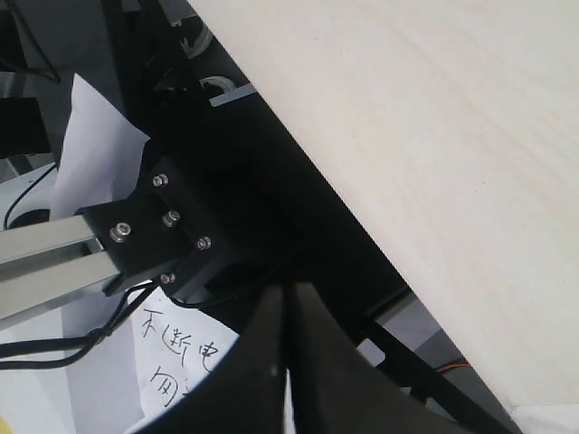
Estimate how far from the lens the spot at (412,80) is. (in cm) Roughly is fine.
Roughly 25 cm

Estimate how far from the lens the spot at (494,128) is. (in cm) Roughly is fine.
Roughly 24 cm

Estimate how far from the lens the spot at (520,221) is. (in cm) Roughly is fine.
Roughly 24 cm

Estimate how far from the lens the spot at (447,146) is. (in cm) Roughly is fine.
Roughly 25 cm

